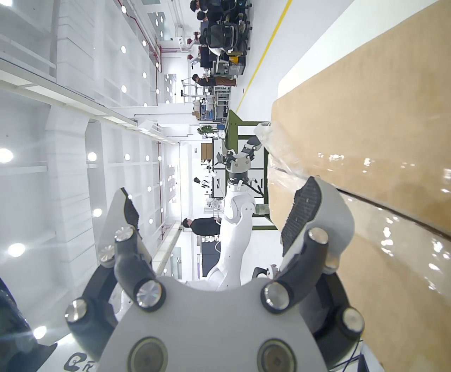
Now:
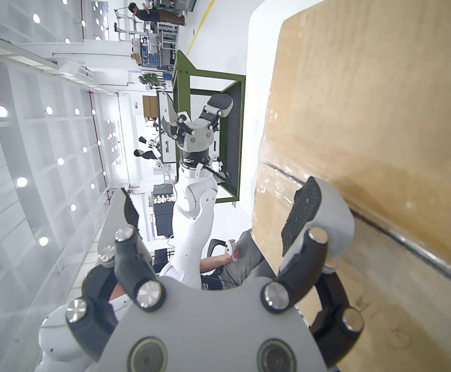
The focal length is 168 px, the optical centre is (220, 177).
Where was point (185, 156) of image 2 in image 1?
[231, 176]
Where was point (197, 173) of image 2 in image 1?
[239, 187]
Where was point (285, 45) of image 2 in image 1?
[277, 112]
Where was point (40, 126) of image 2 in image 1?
[119, 169]
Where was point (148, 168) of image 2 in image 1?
[199, 207]
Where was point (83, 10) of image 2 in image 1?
[158, 81]
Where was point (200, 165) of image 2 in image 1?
[240, 181]
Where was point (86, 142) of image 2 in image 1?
[151, 183]
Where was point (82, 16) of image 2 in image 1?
[157, 85]
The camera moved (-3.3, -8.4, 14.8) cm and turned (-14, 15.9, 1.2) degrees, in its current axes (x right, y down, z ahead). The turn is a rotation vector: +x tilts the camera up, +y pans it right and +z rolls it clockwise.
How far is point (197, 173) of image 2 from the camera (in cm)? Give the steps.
In image 1: (239, 187)
Lens distortion: small
Corrected for the turn = (239, 187) rotated by (14, -15.9, -1.2) degrees = (192, 145)
Disparity in y = 145 - 173 = -28 px
Pixels from centre = 145 - 177 = -32 px
Depth = (focal length * move down - pixels from centre * move ahead) / disparity = (168 * (-8.4) - (-32) * 14.8) / (-28) = (-1411.2 - (-473.6)) / (-28) = -937.6 / (-28) = 33.5 cm
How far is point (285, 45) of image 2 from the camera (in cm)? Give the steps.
In image 1: (277, 112)
Lens distortion: too large to triangulate
Depth by eye ≈ 12.7 cm
